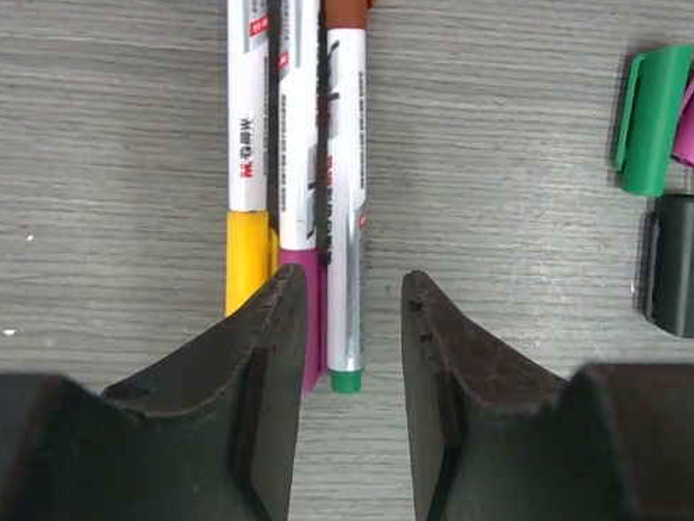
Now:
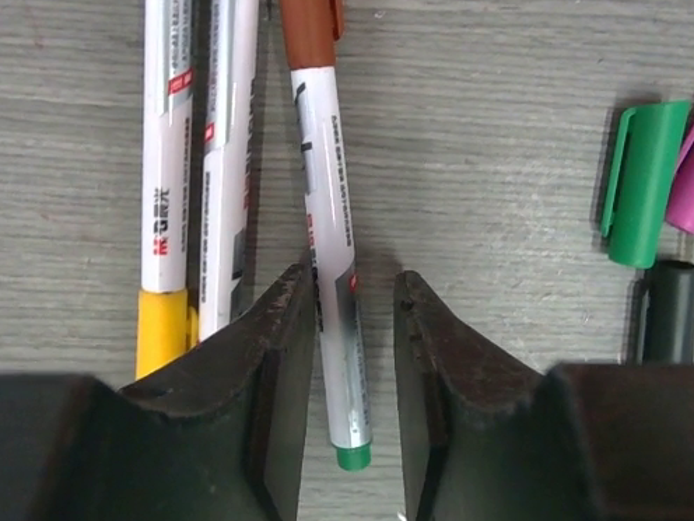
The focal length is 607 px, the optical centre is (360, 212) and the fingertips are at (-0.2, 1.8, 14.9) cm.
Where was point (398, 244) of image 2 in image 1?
[433, 175]
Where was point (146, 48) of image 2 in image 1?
out of view
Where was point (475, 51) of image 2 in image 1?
[502, 4]
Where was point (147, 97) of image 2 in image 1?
[231, 38]
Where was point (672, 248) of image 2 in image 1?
[679, 183]
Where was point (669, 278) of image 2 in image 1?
[677, 210]
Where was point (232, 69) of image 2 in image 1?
[301, 12]
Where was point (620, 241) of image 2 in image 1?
[632, 175]
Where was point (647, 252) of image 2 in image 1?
[656, 184]
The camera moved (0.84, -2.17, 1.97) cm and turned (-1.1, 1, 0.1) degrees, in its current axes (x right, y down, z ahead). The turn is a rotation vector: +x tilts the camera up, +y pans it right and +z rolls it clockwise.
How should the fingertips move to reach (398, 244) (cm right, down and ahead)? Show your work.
In image 1: (433, 175)
Lens distortion: small
Without the rotation = (433, 175) rotated by (1.1, -1, -0.1) degrees = (422, 163)
Parallax in y = 163 - 244 = -81 px
Pixels from centre = 163 - 212 = -49 px
Depth = (focal length · move down - pixels from centre · move ahead) / parallax = (607 · (-2.17) - (-49) · 1.97) / (-81) = (-1317.19 - (-96.53)) / (-81) = -1220.66 / (-81) = 15.1 cm
Right of the camera = (x - centre x) · depth / focal length = (398 - 360) · 15.1 / 607 = 0.9 cm
Down from the camera = (y - centre y) · depth / focal length = (244 - 212) · 15.1 / 607 = 0.8 cm
From the fingertips = (right, down, depth) - fingertips = (0.9, 0.8, 15.1) - (-0.2, 1.8, 14.9) = (1.1, -1.0, 0.2) cm
Would the fingertips close on that exact spot? maybe
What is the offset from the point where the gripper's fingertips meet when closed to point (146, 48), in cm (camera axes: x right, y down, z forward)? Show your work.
In image 1: out of view, so can't triangulate
Estimated depth ≈ 13.0 cm
Right of the camera = (x - centre x) · depth / focal length = (146 - 360) · 13.0 / 607 = -4.6 cm
Down from the camera = (y - centre y) · depth / focal length = (48 - 212) · 13.0 / 607 = -3.5 cm
From the fingertips = (right, down, depth) - fingertips = (-4.6, -3.5, 13.0) - (-0.2, 1.8, 14.9) = (-4.4, -5.3, -1.9) cm
Would the fingertips close on that exact spot? no
